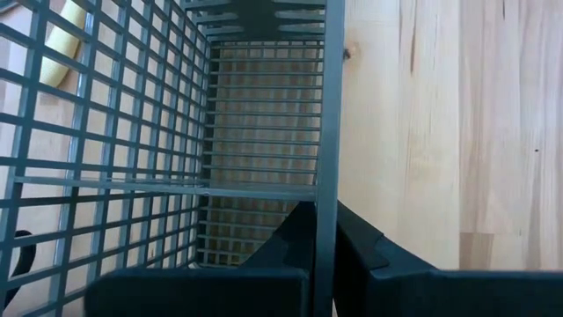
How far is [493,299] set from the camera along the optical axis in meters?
0.036

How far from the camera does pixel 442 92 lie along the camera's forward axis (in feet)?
0.794

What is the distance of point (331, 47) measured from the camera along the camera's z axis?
0.228 feet

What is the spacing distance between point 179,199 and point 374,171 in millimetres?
155

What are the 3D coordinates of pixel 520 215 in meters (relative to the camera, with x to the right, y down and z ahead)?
(0.199, 0.045, 0.237)

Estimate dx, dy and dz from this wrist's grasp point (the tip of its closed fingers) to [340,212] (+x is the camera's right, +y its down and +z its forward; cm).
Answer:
(0.7, -0.3, -2.2)

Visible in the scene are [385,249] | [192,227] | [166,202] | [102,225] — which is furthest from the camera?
[192,227]

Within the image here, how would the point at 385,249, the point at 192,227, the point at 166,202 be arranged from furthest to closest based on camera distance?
the point at 192,227 > the point at 166,202 > the point at 385,249

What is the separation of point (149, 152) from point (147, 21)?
0.240 feet

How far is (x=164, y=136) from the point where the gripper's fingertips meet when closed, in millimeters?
127

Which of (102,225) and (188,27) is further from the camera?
(188,27)

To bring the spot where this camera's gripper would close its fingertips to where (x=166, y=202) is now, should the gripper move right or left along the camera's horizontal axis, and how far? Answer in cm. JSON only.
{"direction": "left", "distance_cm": 8.7}

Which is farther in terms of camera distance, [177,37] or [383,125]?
[383,125]

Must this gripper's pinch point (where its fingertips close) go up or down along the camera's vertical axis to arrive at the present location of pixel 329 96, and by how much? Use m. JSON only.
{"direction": "up", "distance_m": 0.035}

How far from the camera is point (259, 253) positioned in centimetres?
6.4

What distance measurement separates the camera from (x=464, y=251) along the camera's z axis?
235mm

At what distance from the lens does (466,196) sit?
0.237 metres

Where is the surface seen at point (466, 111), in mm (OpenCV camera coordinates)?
(156, -43, 241)

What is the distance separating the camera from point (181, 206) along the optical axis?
8.24 inches

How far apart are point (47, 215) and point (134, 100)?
15.2cm

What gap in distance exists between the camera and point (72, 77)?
9.33 inches

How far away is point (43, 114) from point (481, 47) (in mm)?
377

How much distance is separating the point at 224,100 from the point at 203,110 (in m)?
0.020

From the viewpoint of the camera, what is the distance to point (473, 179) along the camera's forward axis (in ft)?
0.782

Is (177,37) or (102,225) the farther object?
(177,37)

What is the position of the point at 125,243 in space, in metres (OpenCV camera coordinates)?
(-0.086, 0.044, 0.152)

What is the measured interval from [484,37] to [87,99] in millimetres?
299
